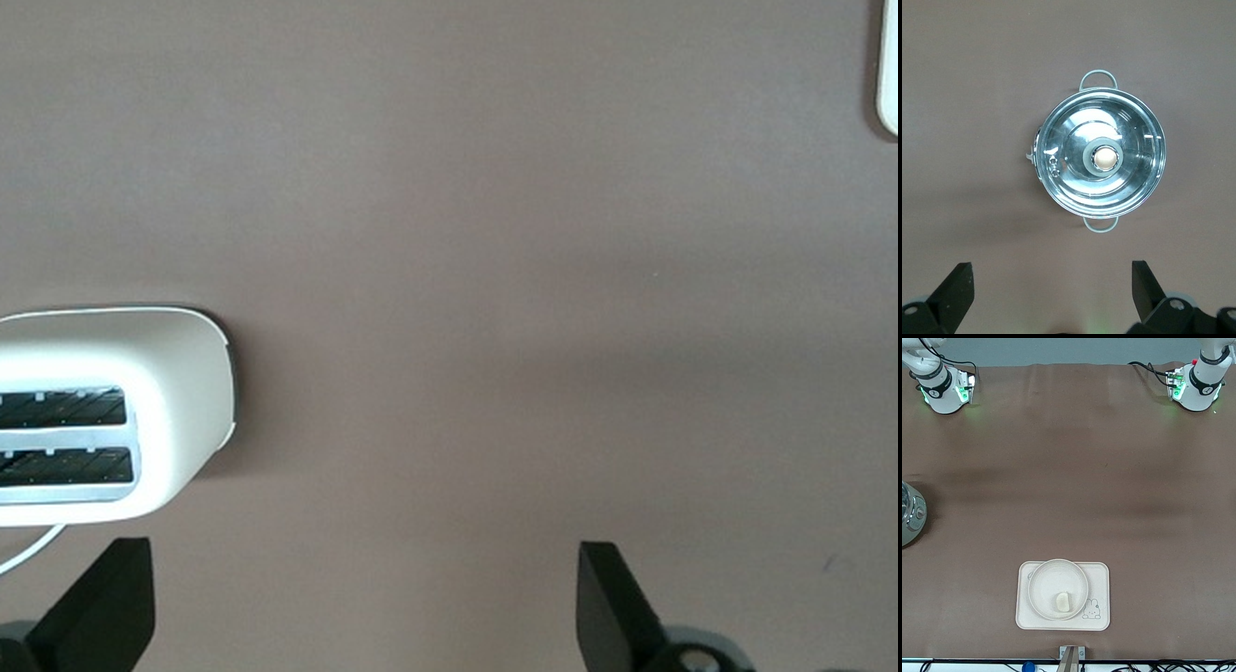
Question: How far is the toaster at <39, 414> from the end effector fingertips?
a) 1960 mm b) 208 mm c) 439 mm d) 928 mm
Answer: c

